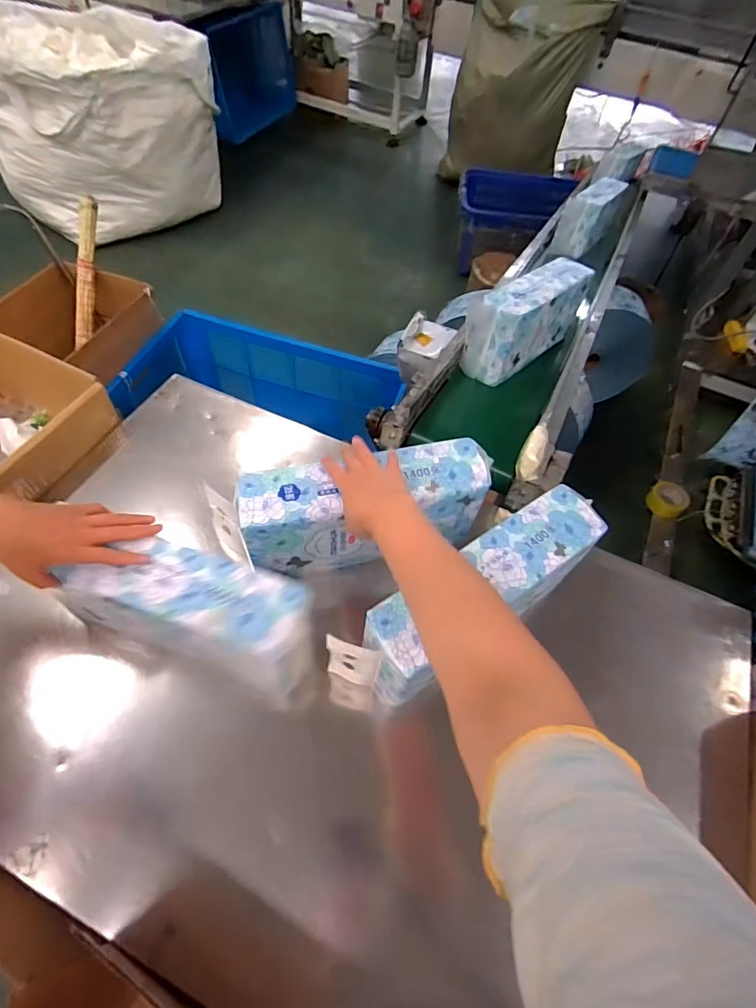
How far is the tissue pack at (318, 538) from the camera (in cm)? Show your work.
Endpoints: (239, 529), (490, 487)
Actual size ≈ 38.0 cm
Apparent size = √((490 − 239)² + (529 − 487)²) = 254 px
Focal length ≈ 480 px
Distance from the camera = focal length × actual size ÷ apparent size = 480 × 38.0 ÷ 254 = 71.8 cm
